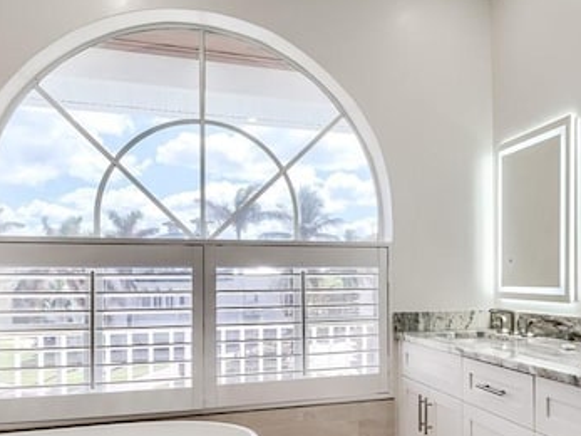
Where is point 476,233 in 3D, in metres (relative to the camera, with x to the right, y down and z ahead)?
(1.04, 0.09, 2.91)

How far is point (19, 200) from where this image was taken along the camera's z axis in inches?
106

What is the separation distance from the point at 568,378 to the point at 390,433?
4.72 ft

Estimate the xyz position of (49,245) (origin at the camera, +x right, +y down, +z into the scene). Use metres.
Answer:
(-1.03, 0.14, 2.55)

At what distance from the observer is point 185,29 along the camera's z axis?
9.61ft

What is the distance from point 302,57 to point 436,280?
1.35 metres

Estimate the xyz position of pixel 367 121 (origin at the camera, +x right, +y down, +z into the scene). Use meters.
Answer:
(0.41, -0.49, 2.87)

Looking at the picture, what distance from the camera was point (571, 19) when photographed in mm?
2393

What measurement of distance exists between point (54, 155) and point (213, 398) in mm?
1347

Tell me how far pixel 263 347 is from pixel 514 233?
141 centimetres

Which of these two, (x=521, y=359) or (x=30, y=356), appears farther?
(x=30, y=356)

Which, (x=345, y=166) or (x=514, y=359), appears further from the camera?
(x=345, y=166)

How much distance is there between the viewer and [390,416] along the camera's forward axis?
2.70 m

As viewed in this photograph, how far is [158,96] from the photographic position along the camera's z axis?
2.85 m

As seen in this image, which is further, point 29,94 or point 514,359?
point 29,94

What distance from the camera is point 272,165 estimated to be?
287 centimetres

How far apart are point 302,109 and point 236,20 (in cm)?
51

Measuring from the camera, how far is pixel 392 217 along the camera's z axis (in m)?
2.82

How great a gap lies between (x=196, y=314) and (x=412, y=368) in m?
1.08

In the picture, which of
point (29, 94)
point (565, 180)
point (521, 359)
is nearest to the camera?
point (521, 359)

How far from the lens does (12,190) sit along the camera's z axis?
8.87 ft

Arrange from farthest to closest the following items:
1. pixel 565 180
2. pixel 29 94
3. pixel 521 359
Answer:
1. pixel 29 94
2. pixel 565 180
3. pixel 521 359

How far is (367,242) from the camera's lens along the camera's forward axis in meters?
2.78
